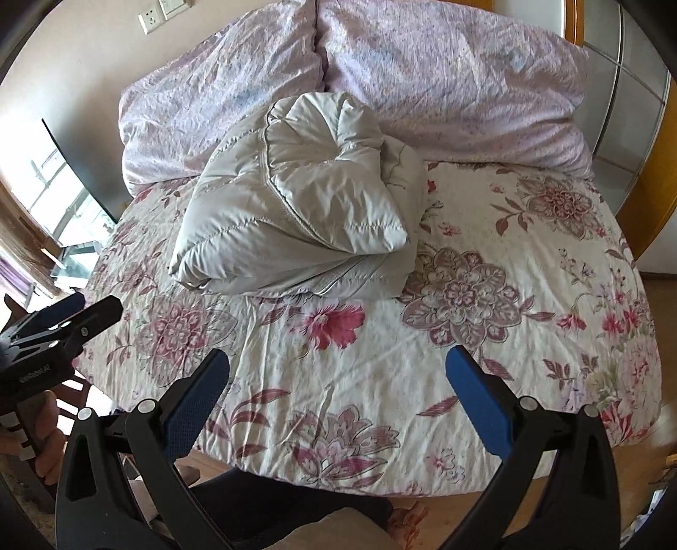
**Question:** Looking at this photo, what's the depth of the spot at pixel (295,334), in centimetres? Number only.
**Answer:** 28

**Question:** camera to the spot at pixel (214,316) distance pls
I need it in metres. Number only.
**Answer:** 0.31

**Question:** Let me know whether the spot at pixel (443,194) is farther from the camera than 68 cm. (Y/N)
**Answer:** N

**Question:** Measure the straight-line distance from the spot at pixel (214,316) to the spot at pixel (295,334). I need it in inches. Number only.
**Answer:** 5

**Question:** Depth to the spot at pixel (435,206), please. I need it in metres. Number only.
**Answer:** 0.35

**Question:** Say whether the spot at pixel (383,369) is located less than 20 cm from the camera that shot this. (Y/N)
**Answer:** N

